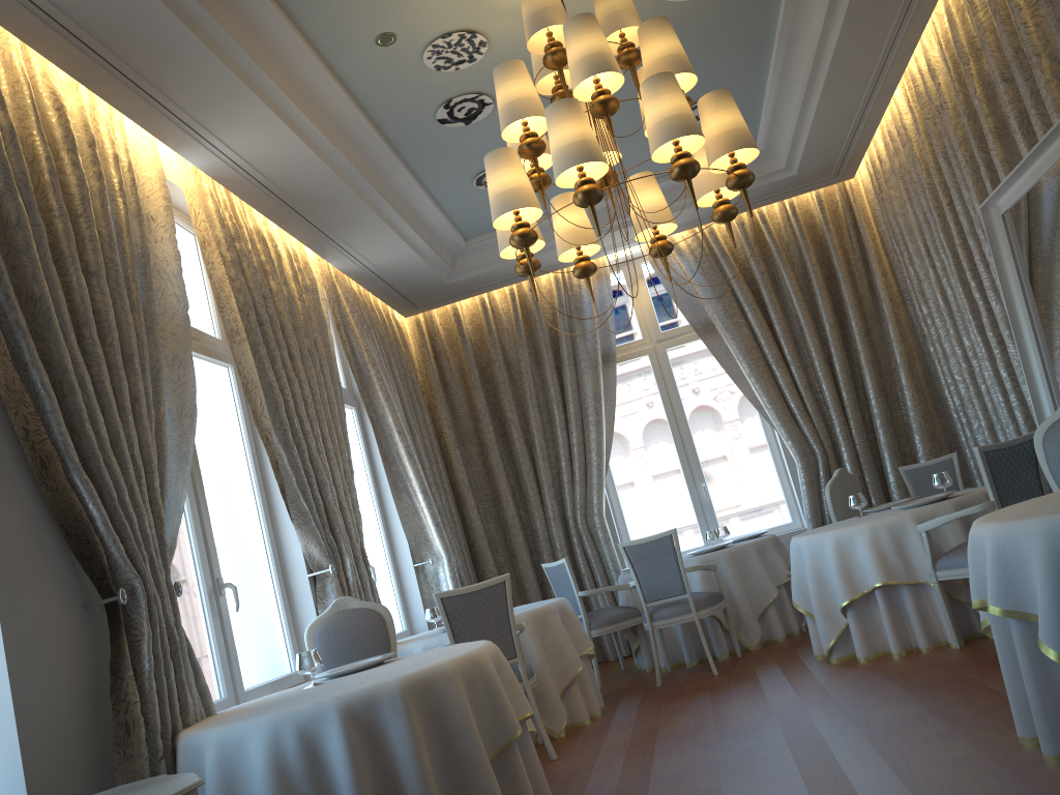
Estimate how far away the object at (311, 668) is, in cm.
436.2
